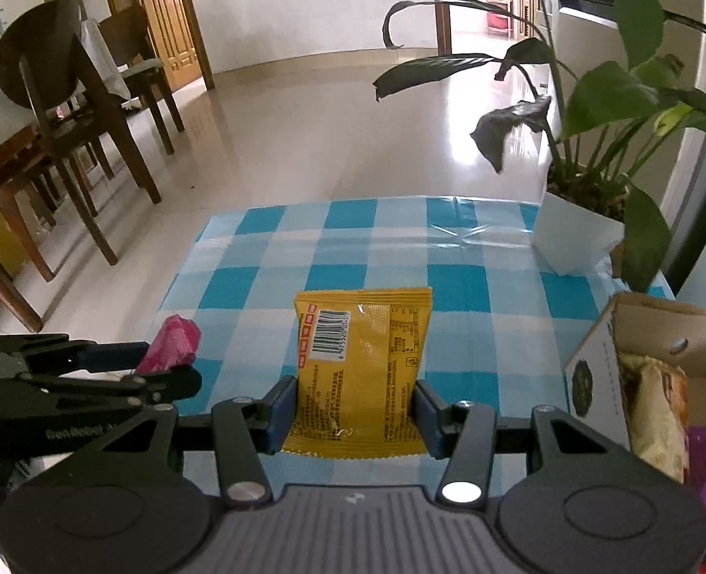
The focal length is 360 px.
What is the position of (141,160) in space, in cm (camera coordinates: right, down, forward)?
(-71.5, -43.5, 103.4)

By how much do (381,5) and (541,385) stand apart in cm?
248.3

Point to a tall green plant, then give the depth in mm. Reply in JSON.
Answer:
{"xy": [578, 230], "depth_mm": 264}

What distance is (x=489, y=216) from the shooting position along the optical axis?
378 mm

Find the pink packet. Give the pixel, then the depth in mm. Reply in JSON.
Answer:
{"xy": [171, 343], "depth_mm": 200}

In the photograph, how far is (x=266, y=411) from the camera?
0.103 meters

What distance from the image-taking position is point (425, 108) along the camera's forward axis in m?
1.439

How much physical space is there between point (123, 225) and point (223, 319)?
105.7cm

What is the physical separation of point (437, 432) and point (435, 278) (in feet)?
0.780

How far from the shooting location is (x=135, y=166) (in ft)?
3.379

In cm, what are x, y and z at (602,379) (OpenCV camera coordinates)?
(15.5, 5.6, 18.2)

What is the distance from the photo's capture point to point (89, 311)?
31.98 inches

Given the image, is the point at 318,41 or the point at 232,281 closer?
the point at 232,281

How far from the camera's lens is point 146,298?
0.808 metres

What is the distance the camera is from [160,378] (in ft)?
0.559

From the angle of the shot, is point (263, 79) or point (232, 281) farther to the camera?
point (263, 79)

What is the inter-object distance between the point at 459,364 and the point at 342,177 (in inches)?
35.82

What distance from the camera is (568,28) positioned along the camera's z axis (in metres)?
0.474

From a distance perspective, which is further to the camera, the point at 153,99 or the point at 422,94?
the point at 422,94

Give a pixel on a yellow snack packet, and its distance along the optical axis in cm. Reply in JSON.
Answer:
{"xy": [363, 357], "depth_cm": 14.2}

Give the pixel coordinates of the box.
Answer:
(671,352)
